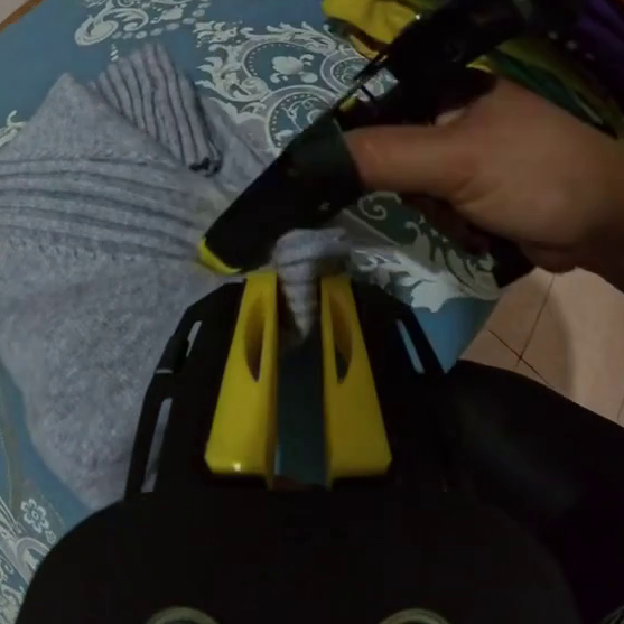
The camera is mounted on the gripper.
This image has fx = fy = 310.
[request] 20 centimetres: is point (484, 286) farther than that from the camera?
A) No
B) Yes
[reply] B) Yes
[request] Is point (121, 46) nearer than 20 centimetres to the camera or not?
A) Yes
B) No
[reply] B) No
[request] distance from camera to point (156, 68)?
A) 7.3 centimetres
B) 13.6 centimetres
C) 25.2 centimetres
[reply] C) 25.2 centimetres
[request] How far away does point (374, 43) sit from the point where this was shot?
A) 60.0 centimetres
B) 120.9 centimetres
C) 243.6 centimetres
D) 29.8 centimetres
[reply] D) 29.8 centimetres
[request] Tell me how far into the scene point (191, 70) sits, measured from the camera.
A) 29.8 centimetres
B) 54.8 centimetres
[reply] A) 29.8 centimetres
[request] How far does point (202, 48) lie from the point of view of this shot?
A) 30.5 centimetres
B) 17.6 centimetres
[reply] A) 30.5 centimetres
